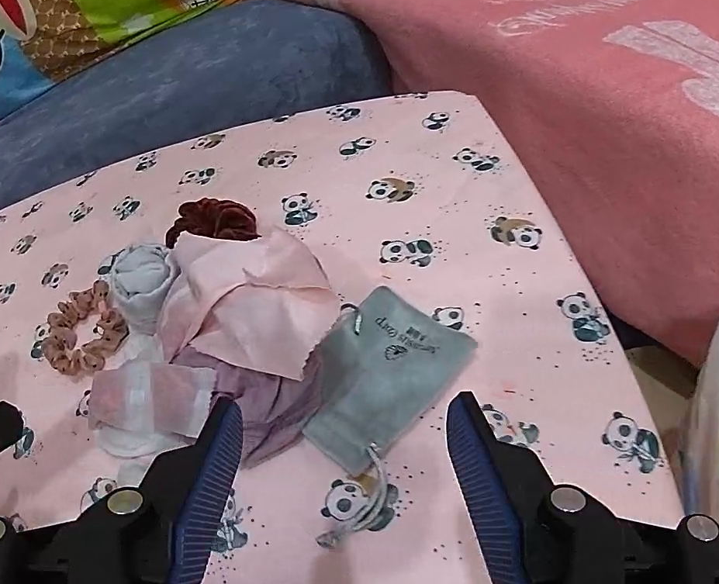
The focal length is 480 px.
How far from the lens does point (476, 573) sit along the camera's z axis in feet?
0.596

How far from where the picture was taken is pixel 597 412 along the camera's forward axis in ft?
0.717

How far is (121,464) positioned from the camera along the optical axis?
0.242m

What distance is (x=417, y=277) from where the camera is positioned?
0.971ft

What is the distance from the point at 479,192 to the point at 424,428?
0.183 metres

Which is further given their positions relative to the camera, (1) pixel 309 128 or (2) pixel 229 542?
(1) pixel 309 128

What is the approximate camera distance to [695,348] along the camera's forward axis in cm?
37.7

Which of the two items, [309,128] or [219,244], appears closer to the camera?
[219,244]

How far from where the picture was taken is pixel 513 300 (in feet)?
0.895

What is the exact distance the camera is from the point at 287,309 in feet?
0.692

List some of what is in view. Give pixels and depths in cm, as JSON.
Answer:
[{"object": "grey pouch", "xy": [388, 377], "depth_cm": 24.7}, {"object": "panda cloth", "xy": [536, 206], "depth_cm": 32.1}]

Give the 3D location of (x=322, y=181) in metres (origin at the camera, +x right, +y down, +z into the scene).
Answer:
(-0.029, -0.087, 0.371)

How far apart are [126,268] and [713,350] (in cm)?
34.9

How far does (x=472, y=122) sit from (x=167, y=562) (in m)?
0.410

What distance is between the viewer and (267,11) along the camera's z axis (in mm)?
763

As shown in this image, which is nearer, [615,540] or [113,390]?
[615,540]

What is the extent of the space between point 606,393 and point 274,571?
18.7 centimetres

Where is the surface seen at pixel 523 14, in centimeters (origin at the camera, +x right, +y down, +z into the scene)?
(18.5, -30.8, 44.9)
